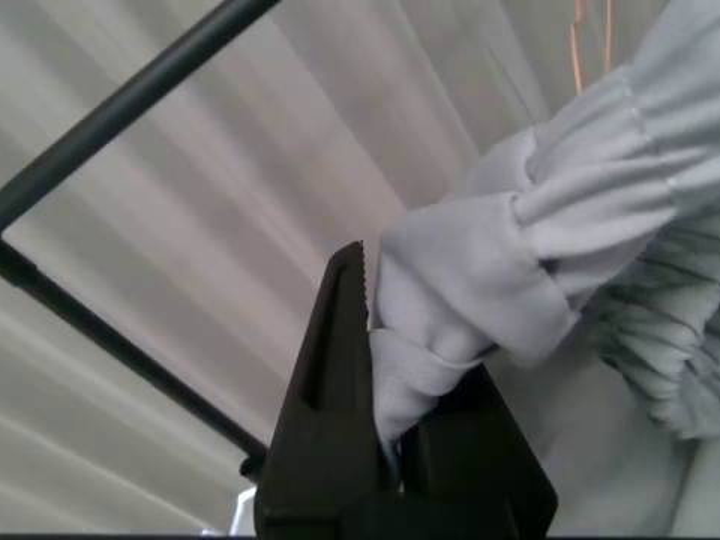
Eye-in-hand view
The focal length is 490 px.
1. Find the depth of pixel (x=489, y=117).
110.6 cm
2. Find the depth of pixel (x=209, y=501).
139.9 cm
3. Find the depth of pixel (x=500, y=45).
103.2 cm
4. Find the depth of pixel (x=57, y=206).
90.5 cm
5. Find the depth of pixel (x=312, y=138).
101.7 cm
